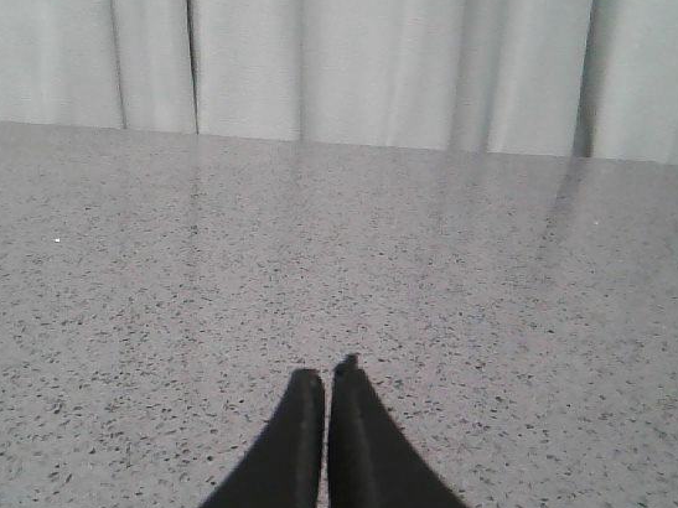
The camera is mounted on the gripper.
depth reading for pixel column 584, row 154: 0.663 meters.
the bench at column 527, row 289 z-depth: 0.363 meters.
spatial distance pixel column 569, row 400 to the bench at column 527, row 289: 0.104 meters.
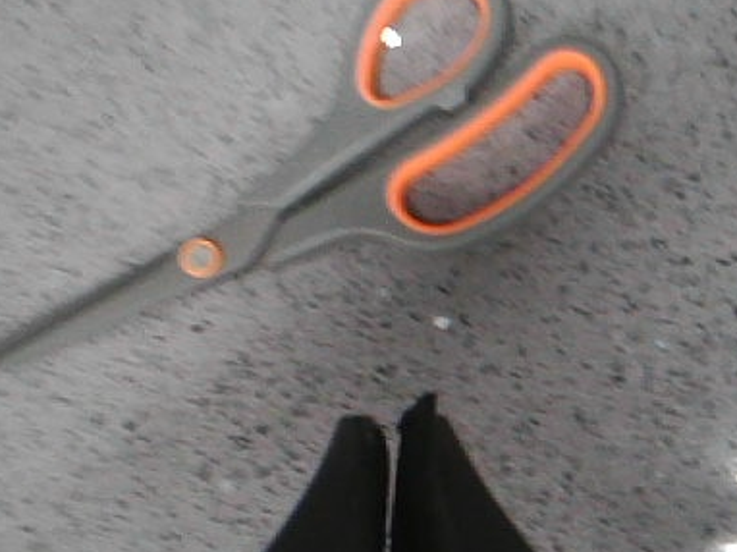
depth reading for the scissors at column 355, row 174: 0.256 meters.
pixel column 658, row 26 z-depth: 0.246 meters.
spatial distance pixel column 315, row 193 to the scissors at column 355, row 174: 0.012 meters.
